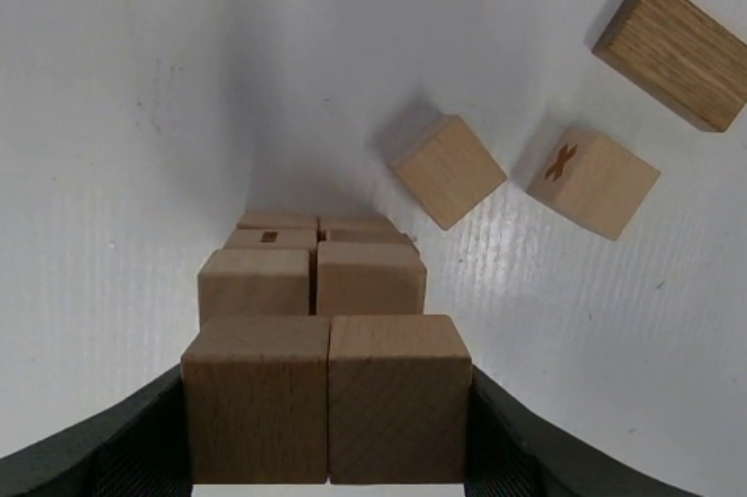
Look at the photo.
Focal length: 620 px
Question: If a strip of tape covers one side edge of the picture far enough to hide the plain cube at pixel (400, 370) but not the oak block at pixel (662, 43), which edge is it on: right or left?
1: right 2: left
Answer: 2: left

Question: If your gaze crosses the photo side to side and lands on the oak block at pixel (662, 43) earlier than the plain cube at pixel (400, 370), which edge is it heading toward, left or right?
1: left 2: right
Answer: 1: left

Question: Which of the oak block at pixel (662, 43) or the marked cube at pixel (253, 370) could the wrist camera touch with a shorter straight move?
1: the marked cube 2: the oak block
Answer: 1: the marked cube

